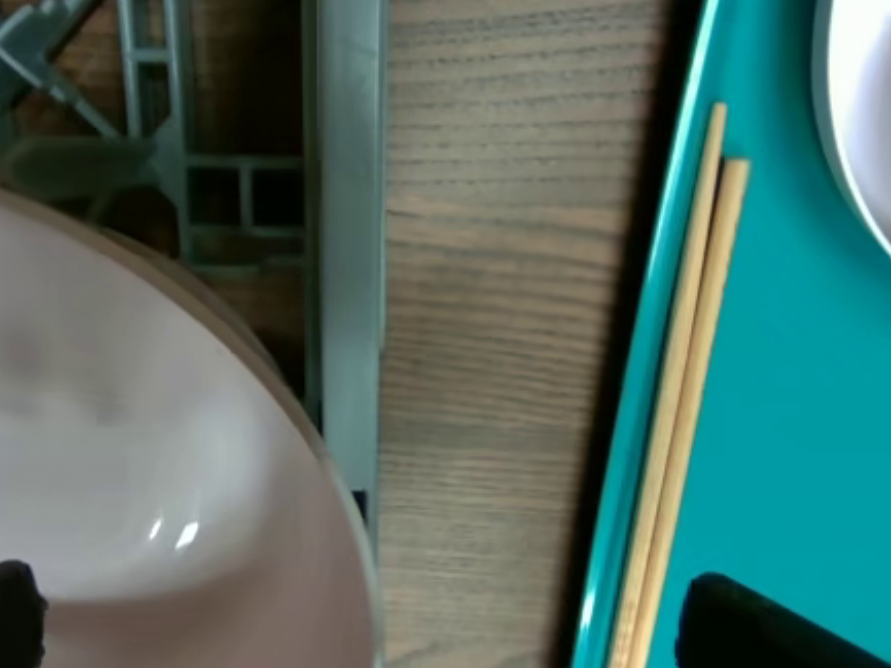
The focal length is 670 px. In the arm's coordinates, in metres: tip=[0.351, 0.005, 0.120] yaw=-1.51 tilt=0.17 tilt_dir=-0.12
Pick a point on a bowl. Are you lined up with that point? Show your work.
Bowl: at (889, 33)
Where the gripper would land: (354, 513)
Error right in the image ≈ 0.148 m
Error up in the image ≈ 0.096 m
Image right, in the arm's axes = (cos(yaw), sin(yaw)) = (cos(-1.51), sin(-1.51)) = (0.061, -0.998)
Image up, in the arm's axes = (-sin(yaw), cos(yaw)) = (0.998, 0.061)
Move = error right × image right + error up × image up = 0.148 × (0.061, -0.998) + 0.096 × (0.998, 0.061) = (0.105, -0.142) m
Goal = tip + move = (0.351, 0.005) + (0.105, -0.142) = (0.456, -0.137) m
Distance to move = √(0.105² + (-0.142)²) = 0.177 m
Lined up (within 0.02 m)? 0.177 ≥ 0.02, so no
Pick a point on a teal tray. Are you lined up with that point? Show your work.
Teal tray: at (852, 496)
Where the gripper would land: (354, 513)
Error right in the image ≈ 0.180 m
Error up in the image ≈ -0.051 m (measured parallel to the ground, though from here the point appears above the landing spot)
Image right, in the arm's axes = (cos(yaw), sin(yaw)) = (cos(-1.51), sin(-1.51)) = (0.061, -0.998)
Image up, in the arm's axes = (-sin(yaw), cos(yaw)) = (0.998, 0.061)
Move = error right × image right + error up × image up = 0.180 × (0.061, -0.998) + (-0.051) × (0.998, 0.061) = (-0.040, -0.183) m
Goal = tip + move = (0.351, 0.005) + (-0.040, -0.183) = (0.311, -0.178) m
Distance to move = √((-0.040)² + (-0.183)²) = 0.187 m
Lined up (within 0.02 m)? 0.187 ≥ 0.02, so no
